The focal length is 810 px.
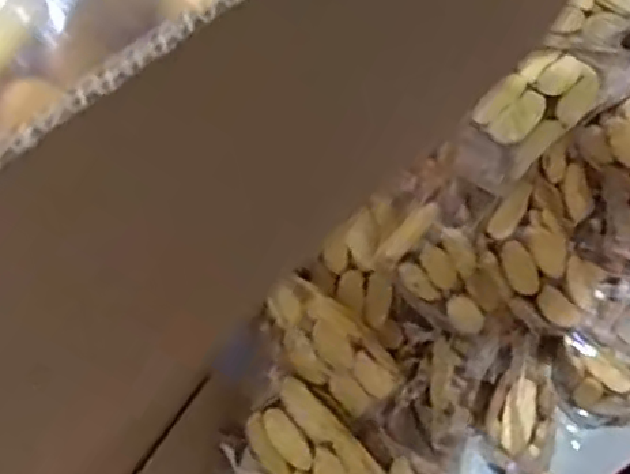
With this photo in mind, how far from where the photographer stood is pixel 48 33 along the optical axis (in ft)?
1.204

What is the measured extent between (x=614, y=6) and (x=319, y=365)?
57.0 centimetres

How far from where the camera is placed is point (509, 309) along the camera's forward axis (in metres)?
1.053

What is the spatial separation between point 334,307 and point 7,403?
413 millimetres

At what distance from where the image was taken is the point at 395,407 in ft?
3.555

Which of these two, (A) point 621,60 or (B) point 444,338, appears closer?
(A) point 621,60

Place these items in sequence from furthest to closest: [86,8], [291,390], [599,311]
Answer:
[599,311], [291,390], [86,8]

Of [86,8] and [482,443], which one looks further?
[482,443]

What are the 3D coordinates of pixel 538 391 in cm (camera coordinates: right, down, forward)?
(30.5, 21.1, 109.9)

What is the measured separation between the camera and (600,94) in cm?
101.2

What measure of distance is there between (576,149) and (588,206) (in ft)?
0.308

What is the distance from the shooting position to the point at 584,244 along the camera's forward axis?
1134 millimetres

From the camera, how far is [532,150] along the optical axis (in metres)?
0.947

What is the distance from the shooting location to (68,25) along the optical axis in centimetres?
36.8

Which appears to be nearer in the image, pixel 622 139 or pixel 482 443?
pixel 622 139

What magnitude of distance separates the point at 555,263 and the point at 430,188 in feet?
0.625

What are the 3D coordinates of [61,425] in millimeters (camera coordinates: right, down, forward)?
(-317, 236, 1069)

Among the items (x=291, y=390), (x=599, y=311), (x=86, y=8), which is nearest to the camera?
(x=86, y=8)

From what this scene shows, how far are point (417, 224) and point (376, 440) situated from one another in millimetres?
301

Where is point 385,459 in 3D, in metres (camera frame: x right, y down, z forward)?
(0.094, 0.292, 1.083)

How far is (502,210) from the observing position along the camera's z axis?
3.301 feet

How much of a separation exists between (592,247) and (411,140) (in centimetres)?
34.0

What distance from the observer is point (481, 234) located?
99.4 centimetres
